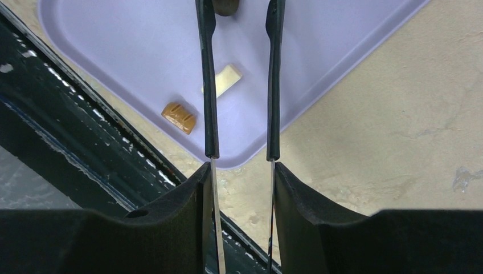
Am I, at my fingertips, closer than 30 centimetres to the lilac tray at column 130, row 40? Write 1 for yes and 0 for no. 1
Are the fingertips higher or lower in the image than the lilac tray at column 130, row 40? lower
